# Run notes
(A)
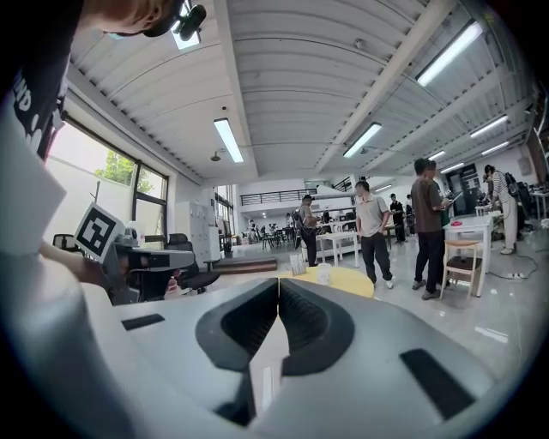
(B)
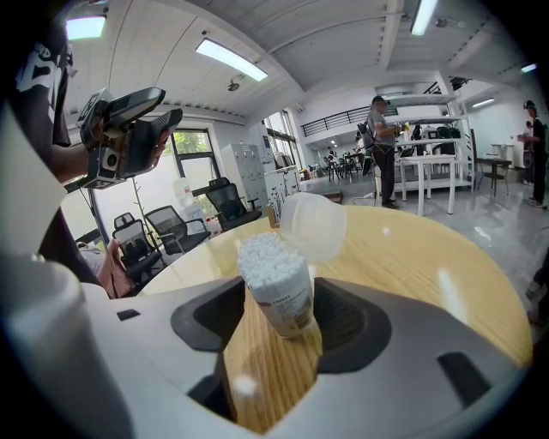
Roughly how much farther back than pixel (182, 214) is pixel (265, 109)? Estimated 1.13 m.
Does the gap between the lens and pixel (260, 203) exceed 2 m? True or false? True
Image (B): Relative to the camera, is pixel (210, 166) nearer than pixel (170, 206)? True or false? False
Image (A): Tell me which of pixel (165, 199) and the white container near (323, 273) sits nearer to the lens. Going with the white container near (323, 273).
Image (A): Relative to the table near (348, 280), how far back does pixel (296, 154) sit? Depth difference is 2.56 m.
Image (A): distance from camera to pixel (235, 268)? 3.29 m, roughly.
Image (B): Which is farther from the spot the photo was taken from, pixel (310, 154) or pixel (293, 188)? Pixel (310, 154), it's more distant.
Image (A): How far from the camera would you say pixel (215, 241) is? That's 3.73 m.
